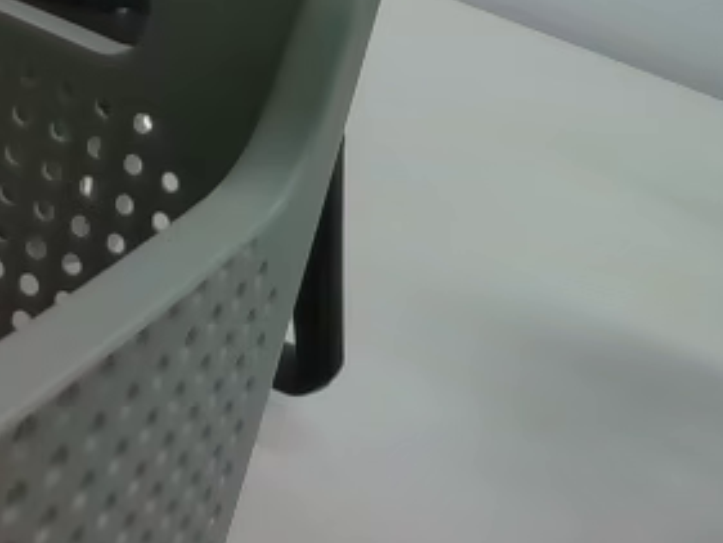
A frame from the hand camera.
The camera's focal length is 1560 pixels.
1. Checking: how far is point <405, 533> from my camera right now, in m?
around 0.446 m
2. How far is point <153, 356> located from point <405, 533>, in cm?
around 21.9 cm
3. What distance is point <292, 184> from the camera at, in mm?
around 249 mm
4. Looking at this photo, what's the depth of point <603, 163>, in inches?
around 28.9 in
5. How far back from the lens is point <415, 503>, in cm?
around 45.9 cm
